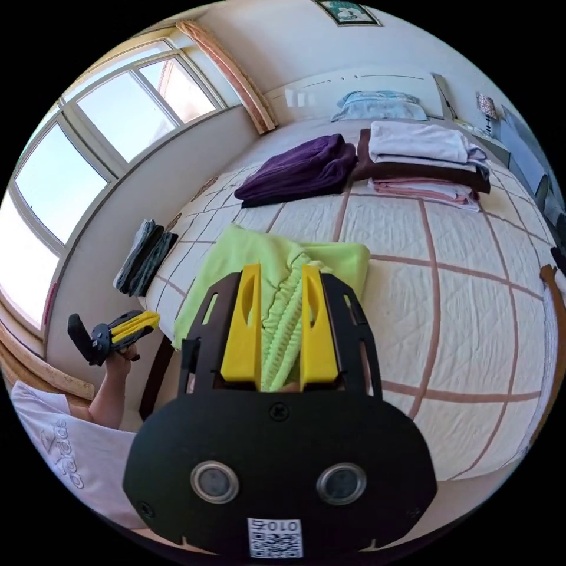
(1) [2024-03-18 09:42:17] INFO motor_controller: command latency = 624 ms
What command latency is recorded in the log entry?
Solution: 624 ms
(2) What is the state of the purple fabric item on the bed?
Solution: The purple fabric item is folded.
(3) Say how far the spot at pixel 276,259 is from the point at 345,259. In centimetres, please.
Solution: 11.0
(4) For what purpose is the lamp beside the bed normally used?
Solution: Providing light
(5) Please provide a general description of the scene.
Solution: The photo shows a bright bedroom in which several folded fabric items rest on a bed with a pale, grid-patterned cover. A black and yellow gripper is in the foreground, and a person in a light-coloured top holds a similar gripper on the left. Large windows line the wall on the left side.
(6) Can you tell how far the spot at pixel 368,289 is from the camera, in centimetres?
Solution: 24.3
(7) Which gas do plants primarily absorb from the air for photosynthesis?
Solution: Carbon dioxide
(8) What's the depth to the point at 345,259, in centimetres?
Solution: 24.7
